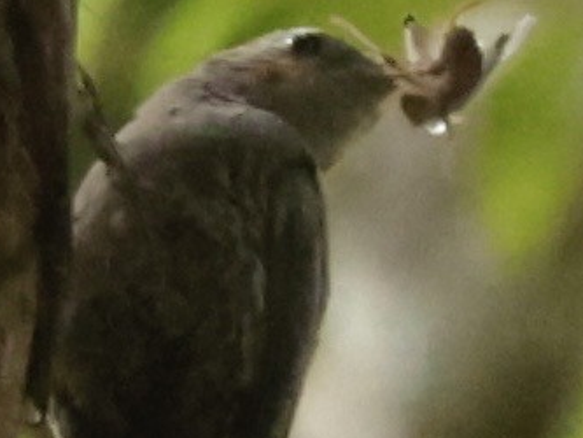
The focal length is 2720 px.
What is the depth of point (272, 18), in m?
0.567
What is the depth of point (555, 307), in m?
0.633
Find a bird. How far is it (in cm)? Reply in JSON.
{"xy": [196, 339], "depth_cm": 40.8}
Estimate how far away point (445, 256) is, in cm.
65.2
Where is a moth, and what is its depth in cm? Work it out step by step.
Position in the image: (443, 67)
Endpoints: (396, 83), (534, 21)
Size in pixels = sqrt((534 - 396)**2 + (83 - 21)**2) = 151 px
True size ~ 2.7 cm
Distance from the camera = focal length * true size / size in pixels = 2720 * 2.7 / 151 = 48.6 cm
